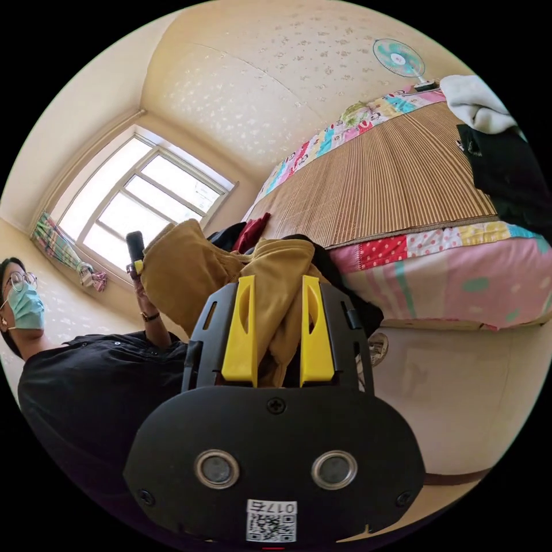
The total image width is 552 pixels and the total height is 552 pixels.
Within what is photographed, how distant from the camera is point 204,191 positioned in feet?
7.560

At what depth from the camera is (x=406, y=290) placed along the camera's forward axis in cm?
33.6

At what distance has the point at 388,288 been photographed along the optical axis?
0.367 metres

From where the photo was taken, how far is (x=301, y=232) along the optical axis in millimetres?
651

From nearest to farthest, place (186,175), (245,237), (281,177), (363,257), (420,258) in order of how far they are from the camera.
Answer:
1. (420,258)
2. (363,257)
3. (245,237)
4. (281,177)
5. (186,175)

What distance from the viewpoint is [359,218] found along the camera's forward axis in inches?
16.58

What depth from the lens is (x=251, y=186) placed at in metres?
2.412

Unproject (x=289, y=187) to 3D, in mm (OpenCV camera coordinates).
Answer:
(103, -718, 1099)

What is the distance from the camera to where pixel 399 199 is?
0.328 metres

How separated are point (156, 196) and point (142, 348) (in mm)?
2612

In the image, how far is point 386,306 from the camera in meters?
0.464

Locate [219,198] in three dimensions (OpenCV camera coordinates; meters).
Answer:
(-0.936, -1.401, 2.372)

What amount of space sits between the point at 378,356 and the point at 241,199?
2.608 meters

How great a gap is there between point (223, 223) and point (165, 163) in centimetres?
157.2

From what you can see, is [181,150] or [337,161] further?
[181,150]

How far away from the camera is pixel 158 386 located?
259mm

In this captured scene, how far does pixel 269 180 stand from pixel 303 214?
1.580 m

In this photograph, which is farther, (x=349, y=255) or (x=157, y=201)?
(x=157, y=201)

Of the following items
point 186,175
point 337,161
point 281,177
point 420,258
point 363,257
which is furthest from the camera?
point 186,175

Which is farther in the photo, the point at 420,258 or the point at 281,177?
the point at 281,177

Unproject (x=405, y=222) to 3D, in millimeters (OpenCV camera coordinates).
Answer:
(304, -142, 292)

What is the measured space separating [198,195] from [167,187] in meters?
0.542

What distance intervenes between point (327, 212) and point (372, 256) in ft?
0.991
